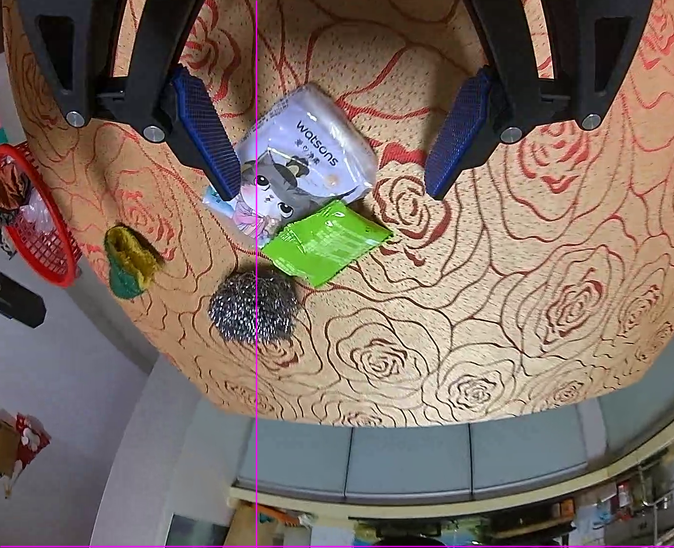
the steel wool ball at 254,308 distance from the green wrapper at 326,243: 6.6 cm
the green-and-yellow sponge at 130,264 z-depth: 17.3 cm
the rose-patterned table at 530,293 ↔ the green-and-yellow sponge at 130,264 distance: 27.7 cm
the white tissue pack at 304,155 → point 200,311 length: 18.0 cm
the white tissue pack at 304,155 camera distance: 11.5 cm
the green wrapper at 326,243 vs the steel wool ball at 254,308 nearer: the green wrapper
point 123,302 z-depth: 25.4 cm
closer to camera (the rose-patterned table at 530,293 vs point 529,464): the rose-patterned table at 530,293
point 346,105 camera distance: 12.3 cm
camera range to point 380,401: 30.7 cm
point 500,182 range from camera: 13.5 cm
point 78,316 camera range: 145.3 cm
